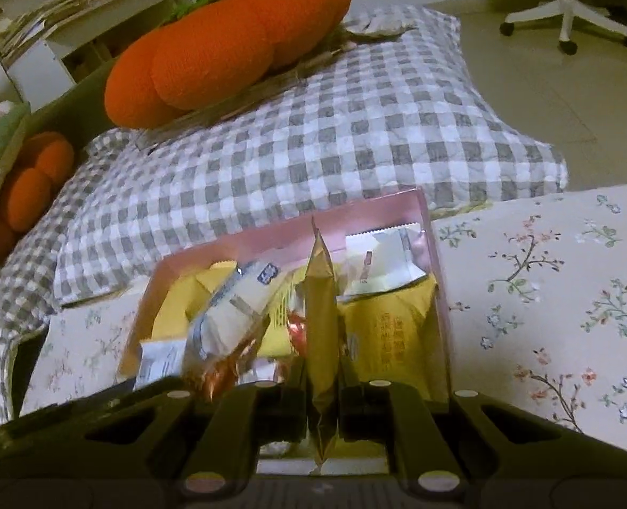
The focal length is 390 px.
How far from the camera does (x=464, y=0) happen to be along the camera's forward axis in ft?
5.157

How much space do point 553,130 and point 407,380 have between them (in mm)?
930

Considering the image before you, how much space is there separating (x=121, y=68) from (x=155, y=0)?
152.0 cm

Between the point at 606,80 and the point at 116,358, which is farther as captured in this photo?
the point at 606,80

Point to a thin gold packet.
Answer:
(322, 307)

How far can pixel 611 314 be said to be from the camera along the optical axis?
0.203 metres

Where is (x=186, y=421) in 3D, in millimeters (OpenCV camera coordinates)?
(-27, 35, 76)

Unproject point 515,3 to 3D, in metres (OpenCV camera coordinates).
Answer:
(0.996, -1.272, 1.496)

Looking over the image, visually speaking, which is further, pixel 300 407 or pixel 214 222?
pixel 214 222

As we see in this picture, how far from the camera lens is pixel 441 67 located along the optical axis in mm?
385

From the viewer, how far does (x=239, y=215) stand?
0.364 meters

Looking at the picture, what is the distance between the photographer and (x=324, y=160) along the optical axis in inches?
13.26

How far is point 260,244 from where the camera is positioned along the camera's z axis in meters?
0.339

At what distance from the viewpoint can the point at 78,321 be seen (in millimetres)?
410

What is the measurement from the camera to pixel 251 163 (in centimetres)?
36.3

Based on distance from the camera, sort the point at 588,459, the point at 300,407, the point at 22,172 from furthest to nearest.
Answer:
the point at 22,172
the point at 300,407
the point at 588,459

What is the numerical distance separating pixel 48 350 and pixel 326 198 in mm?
379

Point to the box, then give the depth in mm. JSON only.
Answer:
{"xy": [388, 211], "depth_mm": 301}

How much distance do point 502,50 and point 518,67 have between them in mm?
183
